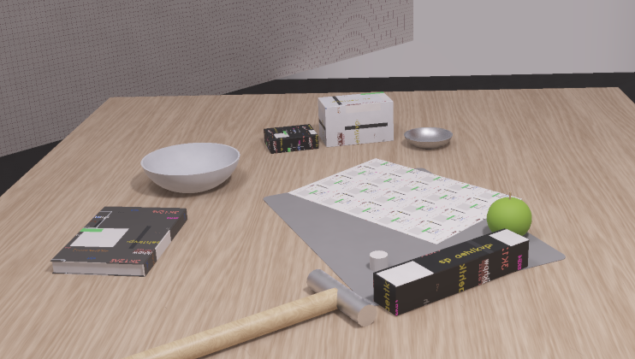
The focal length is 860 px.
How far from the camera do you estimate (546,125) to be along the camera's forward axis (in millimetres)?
1638

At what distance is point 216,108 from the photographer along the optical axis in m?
1.836

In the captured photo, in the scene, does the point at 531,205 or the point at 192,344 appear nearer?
the point at 192,344

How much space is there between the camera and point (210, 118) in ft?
5.812

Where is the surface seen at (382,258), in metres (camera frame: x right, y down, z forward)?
(0.082, 0.100, 1.085)

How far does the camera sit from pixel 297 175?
4.707ft

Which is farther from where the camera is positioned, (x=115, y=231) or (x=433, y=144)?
(x=433, y=144)

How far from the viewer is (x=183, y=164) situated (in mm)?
1457

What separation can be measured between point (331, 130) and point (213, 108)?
1.263 feet

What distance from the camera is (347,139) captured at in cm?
156.8

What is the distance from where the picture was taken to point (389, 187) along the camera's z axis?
4.473ft

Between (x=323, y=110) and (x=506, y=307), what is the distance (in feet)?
2.174

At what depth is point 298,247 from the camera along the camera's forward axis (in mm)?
1172

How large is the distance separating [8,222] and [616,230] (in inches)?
34.82

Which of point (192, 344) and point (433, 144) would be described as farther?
point (433, 144)

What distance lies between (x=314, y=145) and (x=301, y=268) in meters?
0.479

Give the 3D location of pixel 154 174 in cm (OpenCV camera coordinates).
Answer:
(-25.3, -0.7, 134.0)
